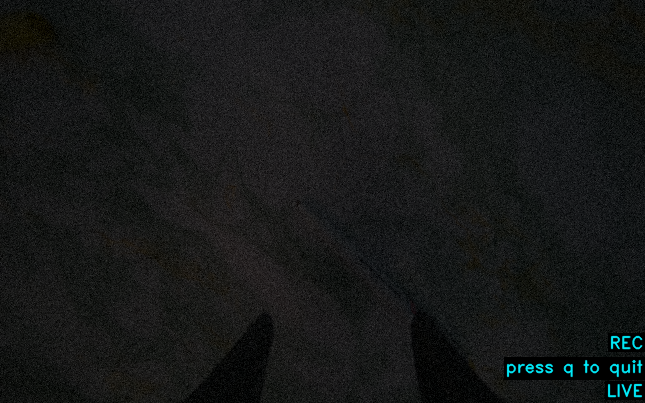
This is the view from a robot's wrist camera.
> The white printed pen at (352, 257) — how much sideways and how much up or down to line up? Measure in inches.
0.3 inches right, 0.2 inches up
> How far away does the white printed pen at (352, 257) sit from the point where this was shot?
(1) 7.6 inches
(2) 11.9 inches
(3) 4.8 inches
3
